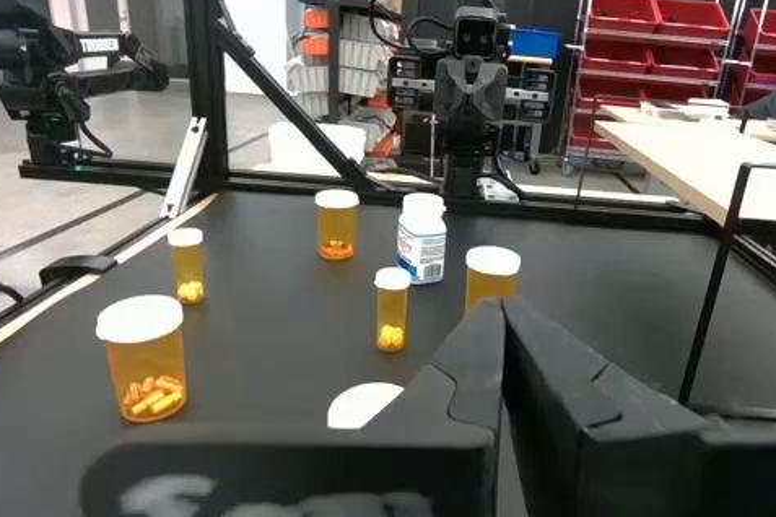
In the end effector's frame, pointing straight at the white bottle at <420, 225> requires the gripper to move down.
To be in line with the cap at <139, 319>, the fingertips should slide 7.8 inches to the left.
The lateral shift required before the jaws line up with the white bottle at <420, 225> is 1.5 inches to the left.
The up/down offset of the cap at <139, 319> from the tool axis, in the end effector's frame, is 4.3 inches down.
